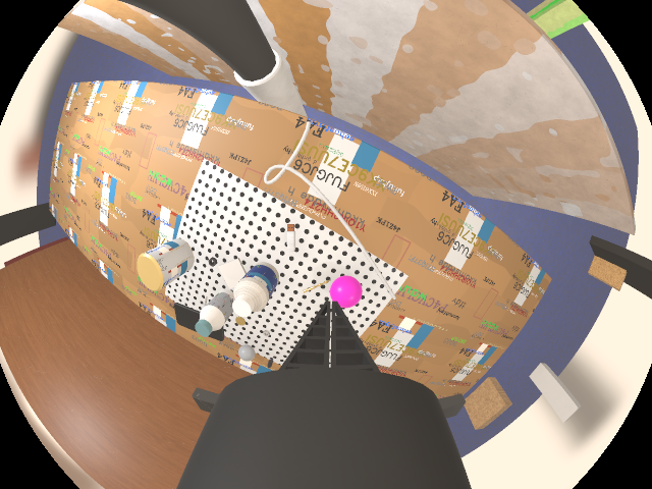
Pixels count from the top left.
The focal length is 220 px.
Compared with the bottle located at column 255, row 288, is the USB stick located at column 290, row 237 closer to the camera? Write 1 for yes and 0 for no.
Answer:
0
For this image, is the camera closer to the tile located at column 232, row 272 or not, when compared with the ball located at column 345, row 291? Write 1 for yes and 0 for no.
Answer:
0
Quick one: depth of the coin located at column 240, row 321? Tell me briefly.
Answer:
The camera is 42.9 cm from the coin located at column 240, row 321.
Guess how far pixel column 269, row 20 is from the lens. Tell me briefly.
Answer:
The camera is 28.0 cm from pixel column 269, row 20.
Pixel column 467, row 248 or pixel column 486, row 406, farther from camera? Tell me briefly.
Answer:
The more distant is pixel column 486, row 406.
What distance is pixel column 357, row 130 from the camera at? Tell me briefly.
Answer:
Somewhere near 90.5 cm.
